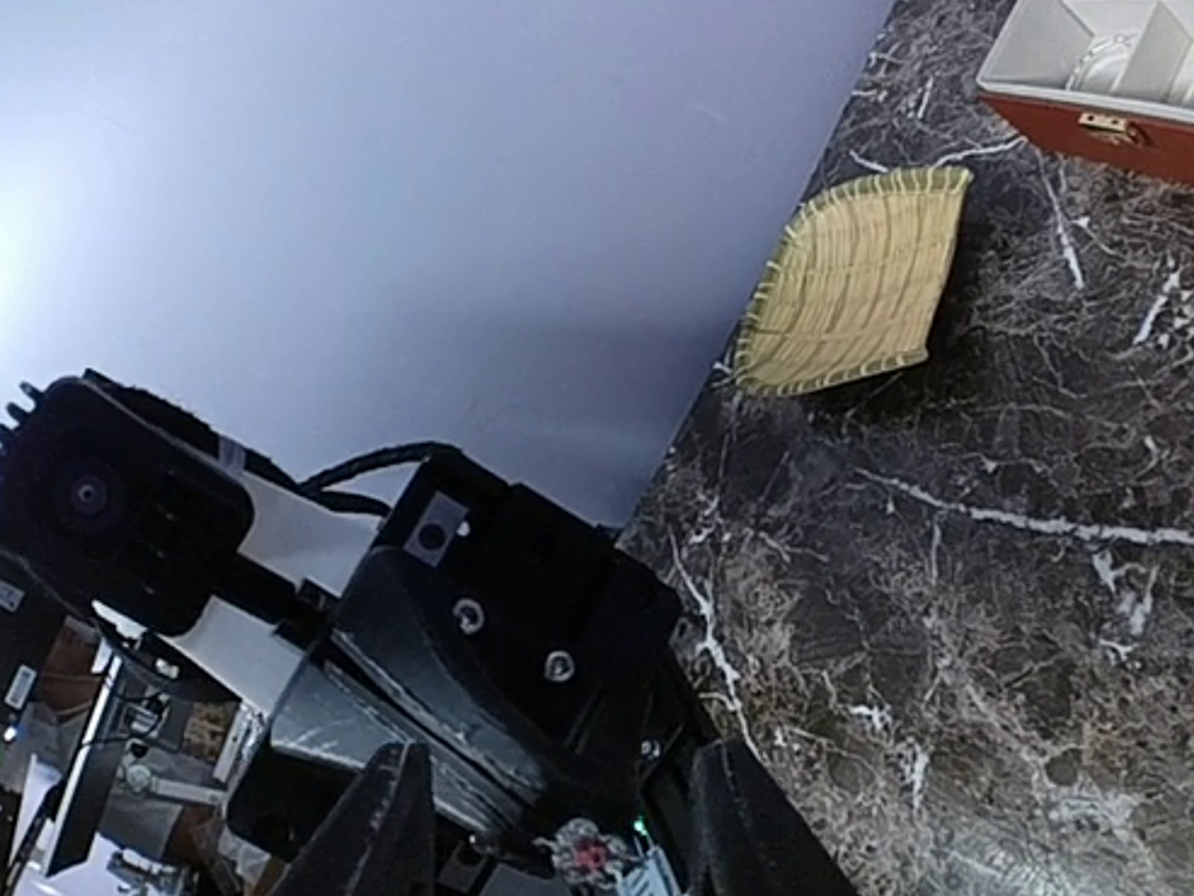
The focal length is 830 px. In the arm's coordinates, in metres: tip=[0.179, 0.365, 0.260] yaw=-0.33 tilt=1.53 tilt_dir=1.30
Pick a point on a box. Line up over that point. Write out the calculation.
Box: at (1175, 47)
Spot straight below the gripper: (591, 788)
Error right in the picture ≈ 0.221 m
Error up in the picture ≈ 0.305 m
Picture right, in the arm's axes = (cos(yaw), sin(yaw)) = (cos(-0.33), sin(-0.33)) = (0.946, -0.324)
Picture up, in the arm's axes = (-sin(yaw), cos(yaw)) = (0.324, 0.946)
Move = error right * picture right + error up * picture up = 0.221 * (0.946, -0.324) + 0.305 * (0.324, 0.946) = (0.308, 0.217) m
New position = tip + move = (0.179, 0.365) + (0.308, 0.217) = (0.487, 0.582) m
Length of the move = sqrt(0.308^2 + 0.217^2) = 0.377 m
Lined up already (within 0.02 m)? 0.377 >= 0.02, so no
